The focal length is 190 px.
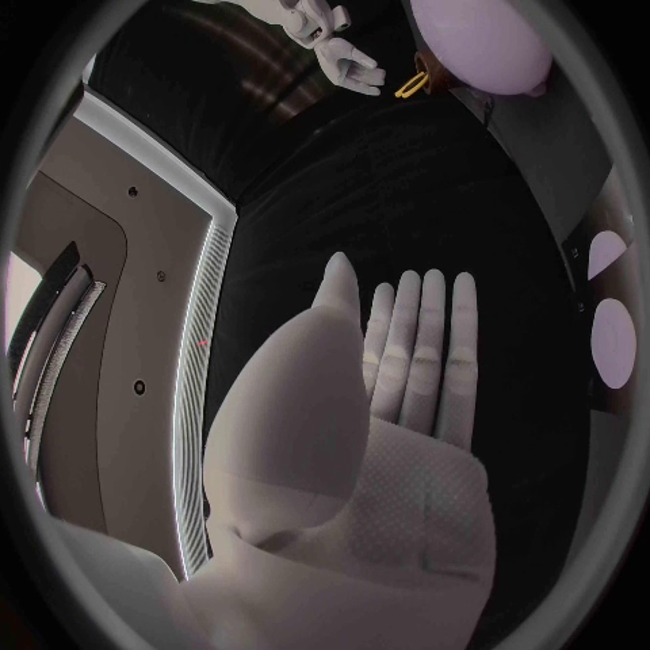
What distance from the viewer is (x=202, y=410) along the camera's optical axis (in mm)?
1089

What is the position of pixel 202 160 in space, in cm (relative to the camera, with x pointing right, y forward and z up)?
(-98.4, 103.9, 104.7)

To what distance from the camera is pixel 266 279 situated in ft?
3.229

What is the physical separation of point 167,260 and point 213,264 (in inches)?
14.06

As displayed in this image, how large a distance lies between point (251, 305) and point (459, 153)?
3.947ft

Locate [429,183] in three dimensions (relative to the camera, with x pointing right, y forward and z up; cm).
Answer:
(40.3, 56.8, 44.3)

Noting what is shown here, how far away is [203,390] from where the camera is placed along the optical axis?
3.677 feet

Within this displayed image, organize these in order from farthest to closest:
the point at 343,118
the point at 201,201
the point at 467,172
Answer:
1. the point at 201,201
2. the point at 343,118
3. the point at 467,172

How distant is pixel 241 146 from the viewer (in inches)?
40.19

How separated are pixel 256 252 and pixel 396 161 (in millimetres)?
911

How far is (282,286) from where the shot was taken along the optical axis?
0.893 m

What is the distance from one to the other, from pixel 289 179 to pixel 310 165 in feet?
0.621

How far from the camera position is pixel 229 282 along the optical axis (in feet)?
4.054

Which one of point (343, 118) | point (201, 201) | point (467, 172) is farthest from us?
point (201, 201)

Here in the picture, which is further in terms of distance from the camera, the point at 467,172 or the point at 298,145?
the point at 298,145

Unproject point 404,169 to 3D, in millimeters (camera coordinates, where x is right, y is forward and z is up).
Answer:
(333, 639, 533)

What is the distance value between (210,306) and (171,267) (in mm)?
372

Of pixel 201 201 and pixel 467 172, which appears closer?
pixel 467 172

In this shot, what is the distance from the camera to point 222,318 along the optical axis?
118.3 cm

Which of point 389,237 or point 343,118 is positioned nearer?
point 389,237

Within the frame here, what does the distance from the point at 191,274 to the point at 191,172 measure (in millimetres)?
694

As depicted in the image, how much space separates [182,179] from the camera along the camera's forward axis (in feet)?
3.236

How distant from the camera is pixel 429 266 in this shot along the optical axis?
0.525 meters
